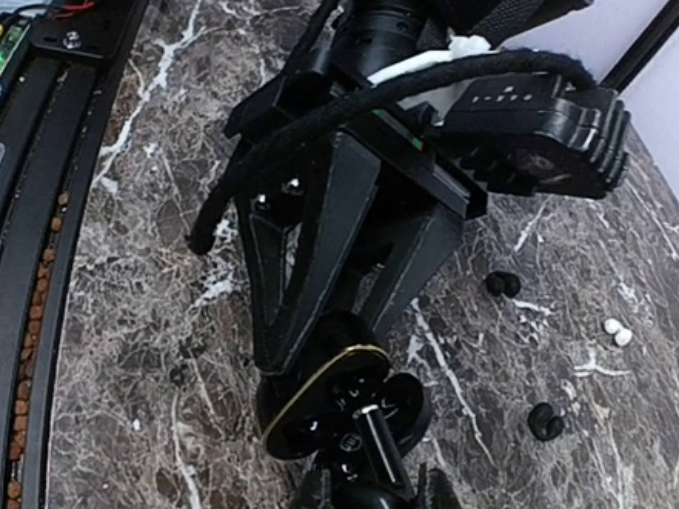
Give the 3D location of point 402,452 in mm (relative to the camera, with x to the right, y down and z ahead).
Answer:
(19, 62, 155)

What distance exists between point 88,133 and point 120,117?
26 mm

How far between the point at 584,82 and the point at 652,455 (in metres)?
0.35

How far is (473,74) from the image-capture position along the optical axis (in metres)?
0.13

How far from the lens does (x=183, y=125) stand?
348mm

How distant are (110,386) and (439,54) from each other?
20.6cm

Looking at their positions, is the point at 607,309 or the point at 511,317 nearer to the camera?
the point at 511,317

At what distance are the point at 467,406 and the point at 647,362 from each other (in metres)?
0.21

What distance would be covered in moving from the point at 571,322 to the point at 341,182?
0.990 feet

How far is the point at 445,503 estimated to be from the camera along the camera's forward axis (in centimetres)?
8.0

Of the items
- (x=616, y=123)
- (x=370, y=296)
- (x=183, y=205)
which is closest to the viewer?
(x=616, y=123)

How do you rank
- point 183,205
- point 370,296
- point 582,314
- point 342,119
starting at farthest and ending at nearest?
1. point 582,314
2. point 183,205
3. point 370,296
4. point 342,119

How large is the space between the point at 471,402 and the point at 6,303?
0.27 meters

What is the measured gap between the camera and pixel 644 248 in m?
0.51

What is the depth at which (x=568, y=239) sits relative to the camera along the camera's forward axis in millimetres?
456

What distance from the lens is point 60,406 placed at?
0.714 ft

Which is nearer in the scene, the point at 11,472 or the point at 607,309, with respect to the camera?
the point at 11,472

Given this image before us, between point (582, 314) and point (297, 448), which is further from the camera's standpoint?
point (582, 314)

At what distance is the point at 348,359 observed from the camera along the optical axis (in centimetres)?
15.5

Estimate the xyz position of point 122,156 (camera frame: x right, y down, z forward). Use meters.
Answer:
(-0.138, -0.061, 0.312)

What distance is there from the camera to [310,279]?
167 mm

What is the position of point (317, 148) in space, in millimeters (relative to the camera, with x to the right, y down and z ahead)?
(-7, -35, 172)

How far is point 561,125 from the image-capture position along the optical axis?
12.1 cm
